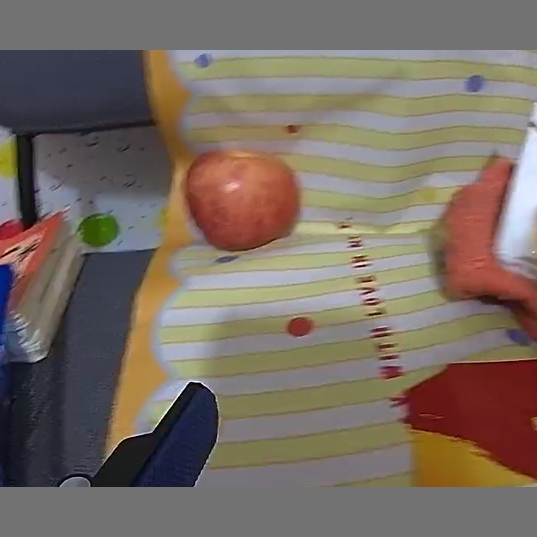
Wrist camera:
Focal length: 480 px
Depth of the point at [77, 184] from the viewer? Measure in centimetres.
49
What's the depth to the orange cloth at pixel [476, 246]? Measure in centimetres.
23
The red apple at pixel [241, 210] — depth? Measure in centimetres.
30
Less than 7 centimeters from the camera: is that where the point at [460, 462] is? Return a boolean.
False
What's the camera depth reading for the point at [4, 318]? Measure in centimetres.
20
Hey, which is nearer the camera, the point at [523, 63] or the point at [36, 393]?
point at [36, 393]
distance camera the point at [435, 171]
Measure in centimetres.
34
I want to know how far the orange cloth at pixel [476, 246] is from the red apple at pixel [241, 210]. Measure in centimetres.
15
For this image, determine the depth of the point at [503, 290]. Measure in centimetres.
22
